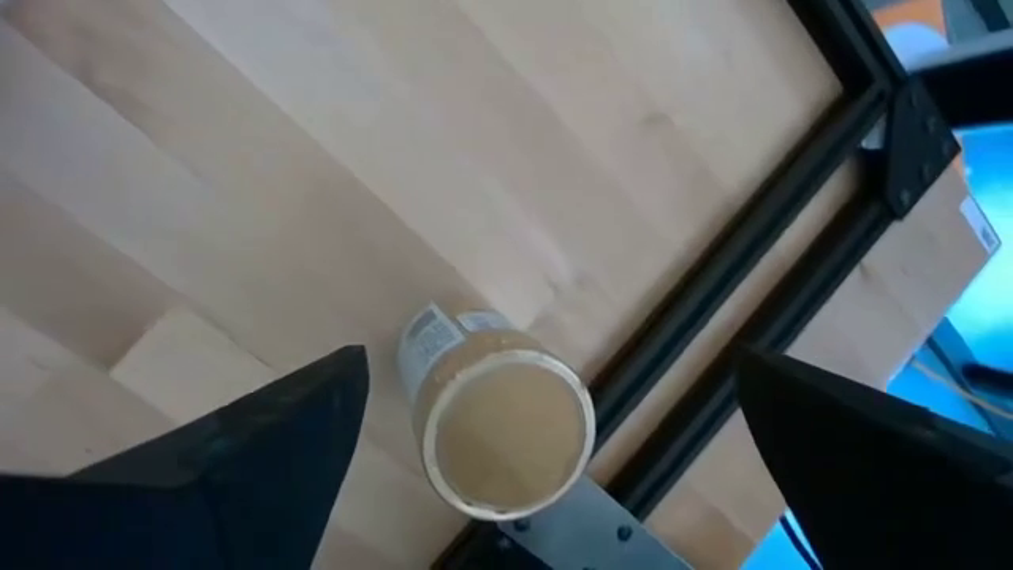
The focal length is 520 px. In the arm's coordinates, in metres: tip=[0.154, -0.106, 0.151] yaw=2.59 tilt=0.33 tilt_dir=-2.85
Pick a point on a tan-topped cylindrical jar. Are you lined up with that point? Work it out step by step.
Tan-topped cylindrical jar: pixel (500, 401)
Spot straight below the gripper: (457, 283)
Gap right in the image ~ 0.000 m
Gap up in the image ~ -0.026 m
Image right, in the arm's axes = (cos(yaw), sin(yaw)) = (cos(2.59), sin(2.59)) = (-0.852, 0.524)
Image up, in the arm's axes = (-sin(yaw), cos(yaw)) = (-0.524, -0.852)
Move = gap right * image right + gap up * image up = 0.000 * (-0.852, 0.524) + (-0.026) * (-0.524, -0.852) = (0.014, 0.022) m
Goal = tip + move = (0.154, -0.106) + (0.014, 0.022) = (0.168, -0.084) m
Length of the move = sqrt(0.014**2 + 0.022**2) = 0.026 m
Lined up (within 0.02 m)? 0.026 >= 0.02, so no
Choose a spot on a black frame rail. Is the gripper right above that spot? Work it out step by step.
Black frame rail: pixel (884, 95)
Spot straight below the gripper: (457, 283)
Gap right in the image ~ 0.252 m
Gap up in the image ~ 0.106 m
Image right, in the arm's axes = (cos(yaw), sin(yaw)) = (cos(2.59), sin(2.59)) = (-0.852, 0.524)
Image up, in the arm's axes = (-sin(yaw), cos(yaw)) = (-0.524, -0.852)
Move = gap right * image right + gap up * image up = 0.252 * (-0.852, 0.524) + 0.106 * (-0.524, -0.852) = (-0.270, 0.042) m
Goal = tip + move = (0.154, -0.106) + (-0.270, 0.042) = (-0.116, -0.064) m
Length of the move = sqrt((-0.270)**2 + 0.042**2) = 0.273 m
Lined up (within 0.02 m)? 0.273 >= 0.02, so no
